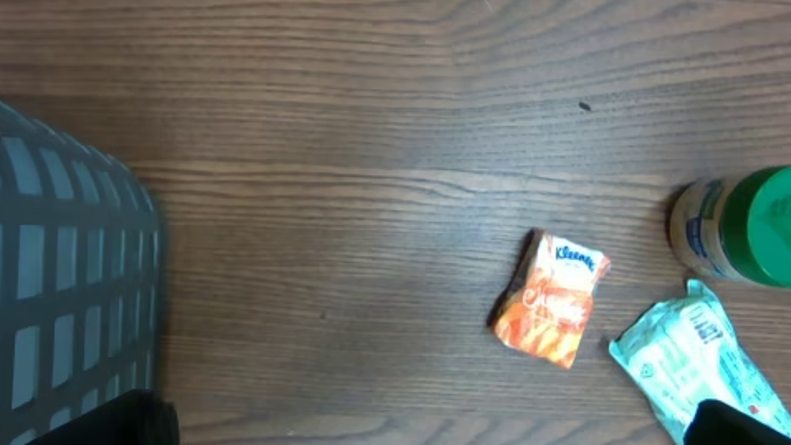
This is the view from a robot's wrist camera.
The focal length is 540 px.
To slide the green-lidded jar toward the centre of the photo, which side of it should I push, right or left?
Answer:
right
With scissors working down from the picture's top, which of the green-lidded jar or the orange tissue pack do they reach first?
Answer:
the green-lidded jar
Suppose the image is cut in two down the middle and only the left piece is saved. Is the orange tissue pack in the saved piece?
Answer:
no
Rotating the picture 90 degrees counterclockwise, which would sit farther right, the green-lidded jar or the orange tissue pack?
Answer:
the orange tissue pack
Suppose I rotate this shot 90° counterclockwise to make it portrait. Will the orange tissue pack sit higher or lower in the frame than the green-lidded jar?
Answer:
lower
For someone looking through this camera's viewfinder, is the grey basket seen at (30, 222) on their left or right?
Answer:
left
